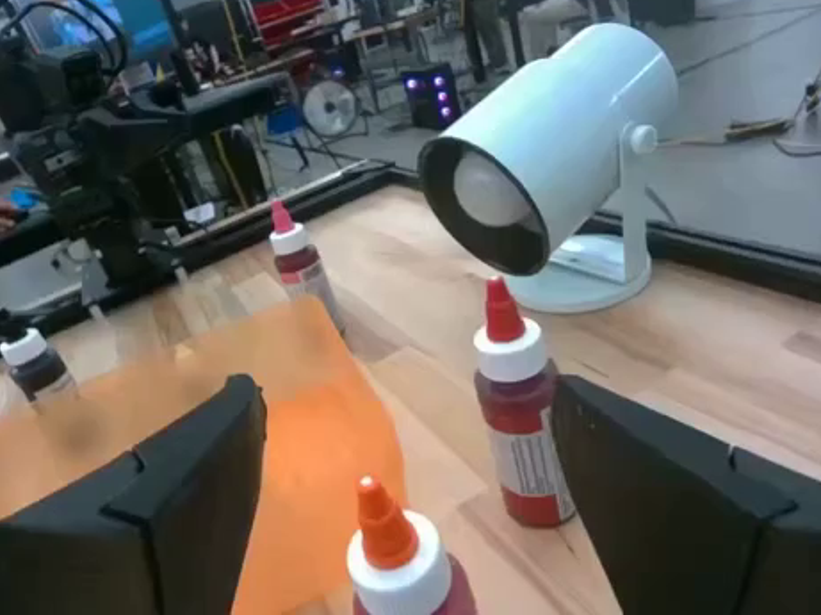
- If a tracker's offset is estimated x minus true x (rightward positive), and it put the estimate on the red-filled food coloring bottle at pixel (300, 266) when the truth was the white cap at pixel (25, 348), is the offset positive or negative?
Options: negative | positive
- positive
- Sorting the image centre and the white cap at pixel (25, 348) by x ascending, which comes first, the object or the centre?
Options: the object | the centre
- the object
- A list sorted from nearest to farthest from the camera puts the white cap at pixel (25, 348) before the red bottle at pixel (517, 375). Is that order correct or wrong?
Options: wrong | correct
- wrong
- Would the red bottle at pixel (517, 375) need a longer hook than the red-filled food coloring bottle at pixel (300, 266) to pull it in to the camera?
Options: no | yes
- no
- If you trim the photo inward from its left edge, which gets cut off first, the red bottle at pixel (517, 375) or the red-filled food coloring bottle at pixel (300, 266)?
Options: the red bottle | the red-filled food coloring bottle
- the red-filled food coloring bottle
